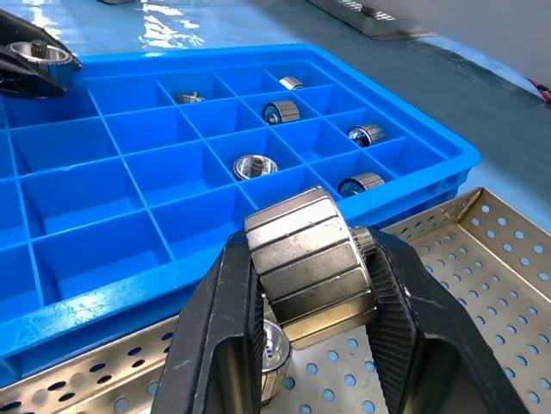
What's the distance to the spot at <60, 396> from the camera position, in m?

I'd estimate 0.136 m.

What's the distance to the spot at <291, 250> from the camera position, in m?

I'd estimate 0.076 m.

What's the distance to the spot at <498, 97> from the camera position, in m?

I'd estimate 0.512 m.

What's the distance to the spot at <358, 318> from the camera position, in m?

I'd estimate 0.078 m.

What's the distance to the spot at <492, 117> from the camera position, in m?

I'd estimate 0.451 m.

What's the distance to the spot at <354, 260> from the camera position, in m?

I'd estimate 0.074 m.

